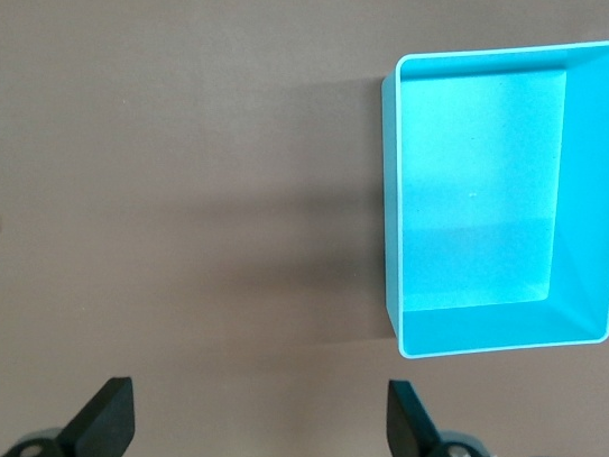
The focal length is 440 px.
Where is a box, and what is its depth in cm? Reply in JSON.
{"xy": [508, 142], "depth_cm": 52.5}
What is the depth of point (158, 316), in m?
0.570
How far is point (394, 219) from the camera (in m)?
0.471
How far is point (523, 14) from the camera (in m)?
0.492
